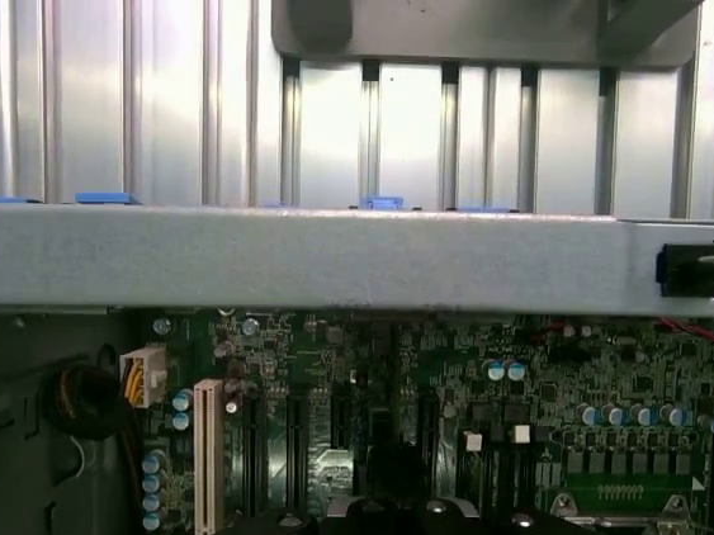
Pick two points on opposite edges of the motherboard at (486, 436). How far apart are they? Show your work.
Actual size ≈ 27.5 cm
Opposite edges: (140, 426), (712, 444)
Apparent size = √((712 - 140)² + (444 - 426)²) = 572 px
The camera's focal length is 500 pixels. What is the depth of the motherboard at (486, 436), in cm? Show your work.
Depth = focal length × actual size / apparent size = 500 × 27.5 / 572 = 24.0 cm
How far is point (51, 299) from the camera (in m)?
0.082
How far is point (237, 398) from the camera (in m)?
0.230
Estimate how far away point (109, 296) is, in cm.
8.2
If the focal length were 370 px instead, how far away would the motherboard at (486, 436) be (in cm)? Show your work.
Depth = focal length × actual size / apparent size = 370 × 27.5 / 572 = 17.8 cm
